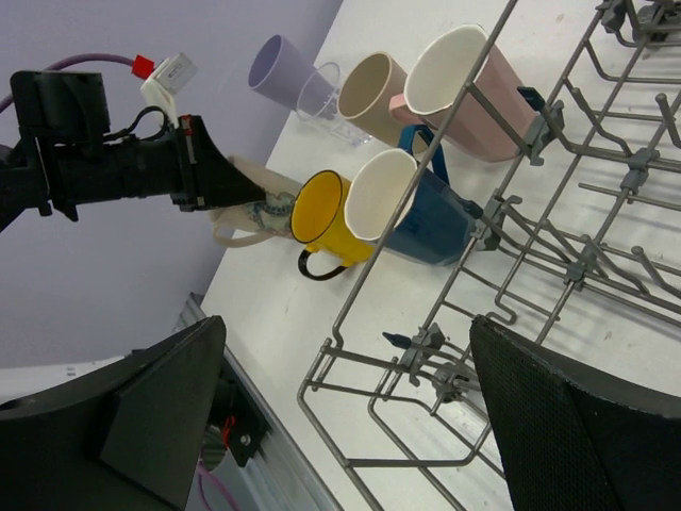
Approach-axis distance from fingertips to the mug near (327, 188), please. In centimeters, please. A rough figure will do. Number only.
29
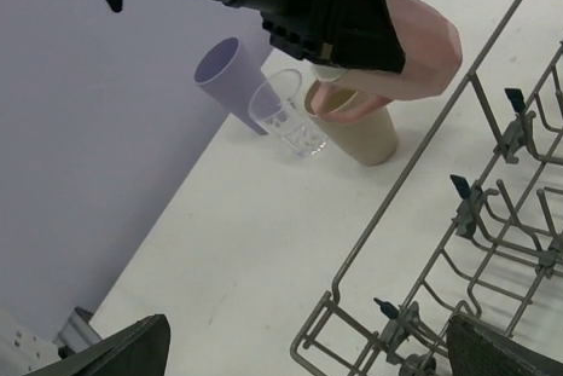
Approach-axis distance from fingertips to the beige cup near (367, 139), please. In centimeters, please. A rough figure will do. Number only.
35
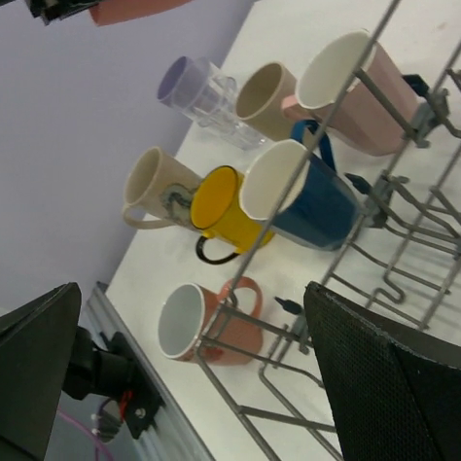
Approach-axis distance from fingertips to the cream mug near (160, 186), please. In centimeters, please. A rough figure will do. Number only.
29
